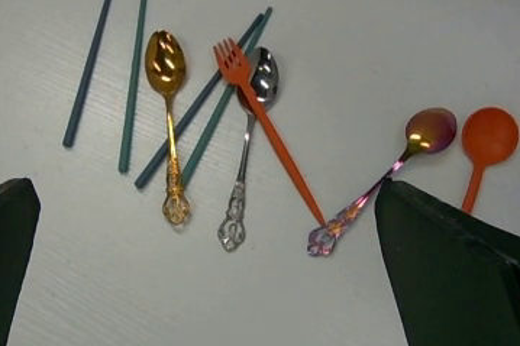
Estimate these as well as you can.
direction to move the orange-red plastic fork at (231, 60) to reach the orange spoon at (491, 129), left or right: right
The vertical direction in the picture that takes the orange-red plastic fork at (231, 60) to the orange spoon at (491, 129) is down.
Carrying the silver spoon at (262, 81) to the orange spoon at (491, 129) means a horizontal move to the right in the frame.
